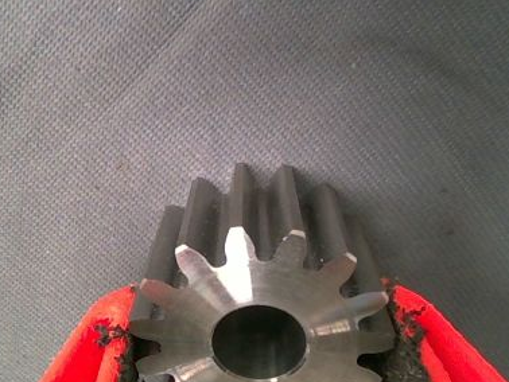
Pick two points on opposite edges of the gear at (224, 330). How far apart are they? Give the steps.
True span ≈ 4.1 cm
Endpoints: (131, 324), (393, 342)
Apparent span = √((393 - 131)² + (342 - 324)²) = 263 px
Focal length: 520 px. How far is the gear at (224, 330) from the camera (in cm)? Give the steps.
Depth = focal length × true span / apparent span = 520 × 4.1 / 263 = 8.1 cm
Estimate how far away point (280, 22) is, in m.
0.087
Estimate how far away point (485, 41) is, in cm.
8.6
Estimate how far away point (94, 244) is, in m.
0.106
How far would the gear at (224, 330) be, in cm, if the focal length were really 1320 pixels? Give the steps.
Depth = focal length × true span / apparent span = 1320 × 4.1 / 263 = 20.6 cm
